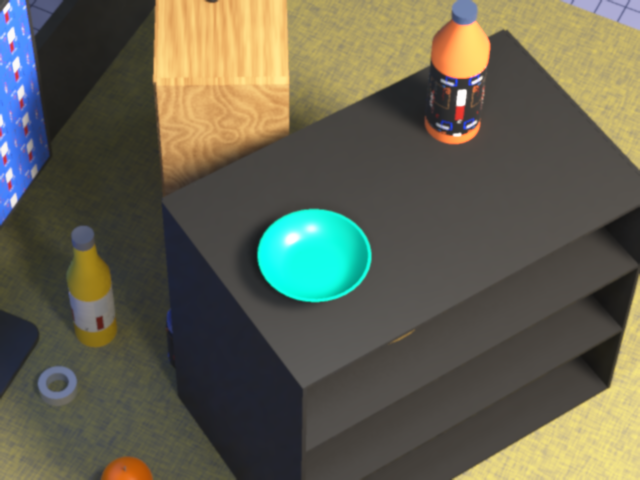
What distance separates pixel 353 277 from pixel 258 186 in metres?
0.18

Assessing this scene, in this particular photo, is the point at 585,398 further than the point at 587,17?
No

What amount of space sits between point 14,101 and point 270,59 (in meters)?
0.39

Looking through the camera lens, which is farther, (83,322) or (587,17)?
(587,17)

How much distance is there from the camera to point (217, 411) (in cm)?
255.9

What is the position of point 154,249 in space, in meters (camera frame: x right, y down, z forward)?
(-0.245, 0.014, 2.858)

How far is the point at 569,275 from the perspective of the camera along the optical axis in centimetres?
246.9

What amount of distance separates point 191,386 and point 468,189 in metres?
0.51

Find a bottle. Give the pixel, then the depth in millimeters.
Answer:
[90, 292], 2644 millimeters

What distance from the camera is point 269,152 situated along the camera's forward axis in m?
2.39

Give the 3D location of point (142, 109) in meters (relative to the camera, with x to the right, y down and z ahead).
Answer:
(-0.277, -0.204, 3.016)

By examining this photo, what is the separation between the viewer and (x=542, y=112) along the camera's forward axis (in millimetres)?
2433

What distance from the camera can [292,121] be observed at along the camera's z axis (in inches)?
118.34

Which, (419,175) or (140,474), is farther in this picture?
(140,474)

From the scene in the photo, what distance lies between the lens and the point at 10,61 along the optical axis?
2.53m

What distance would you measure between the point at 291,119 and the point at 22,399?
2.077 ft

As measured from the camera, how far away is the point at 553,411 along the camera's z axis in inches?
106.20

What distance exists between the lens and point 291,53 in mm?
3089
